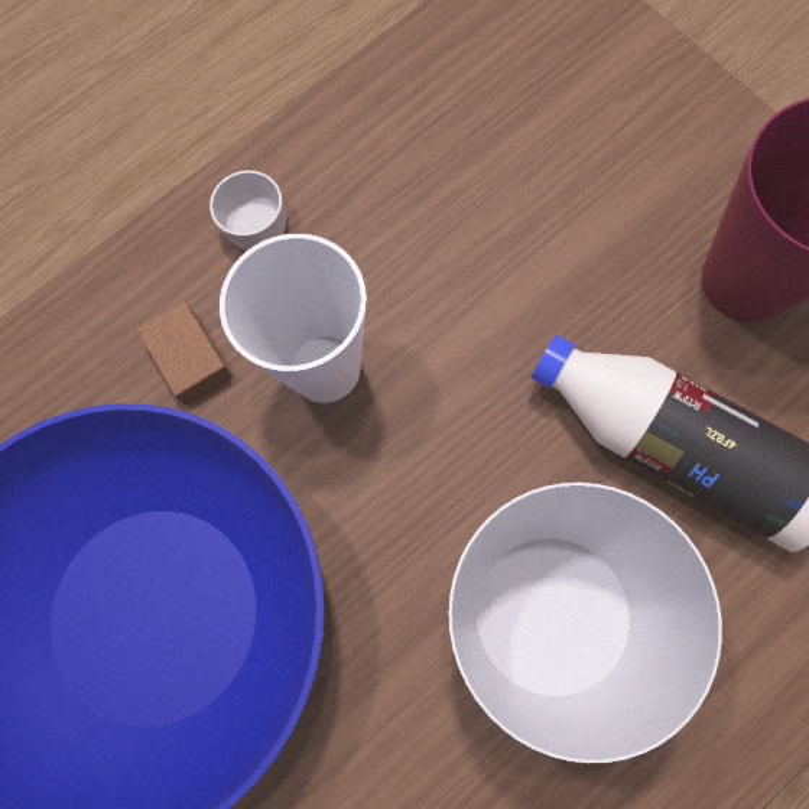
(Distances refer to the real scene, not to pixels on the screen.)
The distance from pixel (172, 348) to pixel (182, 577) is 13.9 centimetres.
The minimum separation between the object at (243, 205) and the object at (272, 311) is 6.6 centimetres.
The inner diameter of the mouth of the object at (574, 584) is 11.7 centimetres.
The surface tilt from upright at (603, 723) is 10°.
